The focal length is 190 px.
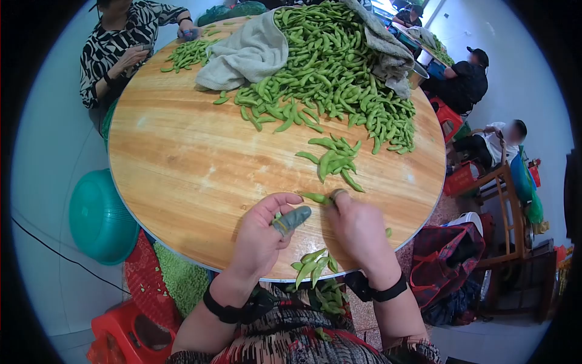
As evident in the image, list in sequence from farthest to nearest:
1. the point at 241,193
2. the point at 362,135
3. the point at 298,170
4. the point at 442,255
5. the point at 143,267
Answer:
the point at 442,255 > the point at 143,267 > the point at 362,135 > the point at 298,170 > the point at 241,193

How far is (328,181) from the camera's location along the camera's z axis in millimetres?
346

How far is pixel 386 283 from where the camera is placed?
0.233 m

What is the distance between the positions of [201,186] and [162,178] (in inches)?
3.52

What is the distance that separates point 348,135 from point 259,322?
1.517ft

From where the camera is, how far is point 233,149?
33.5 centimetres

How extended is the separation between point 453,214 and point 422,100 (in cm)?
142.9

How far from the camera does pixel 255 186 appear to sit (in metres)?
0.318

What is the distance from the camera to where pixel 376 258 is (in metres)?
0.240

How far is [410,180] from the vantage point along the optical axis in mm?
389

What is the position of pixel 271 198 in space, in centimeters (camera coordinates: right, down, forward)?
(-3.3, 0.4, 26.2)

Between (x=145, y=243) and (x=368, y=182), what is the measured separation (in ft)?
2.663

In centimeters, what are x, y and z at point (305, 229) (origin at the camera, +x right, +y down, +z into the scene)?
(1.8, 5.7, 31.1)

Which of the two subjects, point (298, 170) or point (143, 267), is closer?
point (298, 170)

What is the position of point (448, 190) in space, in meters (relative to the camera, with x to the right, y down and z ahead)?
(1.410, -0.047, 1.278)

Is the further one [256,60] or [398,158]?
[398,158]

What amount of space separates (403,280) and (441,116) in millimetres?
1664

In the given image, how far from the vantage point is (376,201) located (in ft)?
1.154

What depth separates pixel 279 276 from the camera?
28.0cm

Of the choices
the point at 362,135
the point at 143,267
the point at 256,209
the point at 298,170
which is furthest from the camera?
the point at 143,267

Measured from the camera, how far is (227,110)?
36.0cm

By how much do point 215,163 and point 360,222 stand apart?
269 mm
